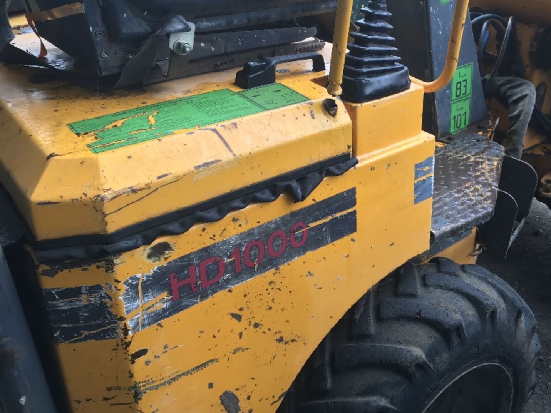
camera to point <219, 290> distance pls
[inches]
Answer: Approximately 61.0 inches
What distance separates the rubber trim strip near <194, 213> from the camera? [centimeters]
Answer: Approximately 149.5 centimeters
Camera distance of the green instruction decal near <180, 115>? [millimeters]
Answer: Approximately 1583 millimeters
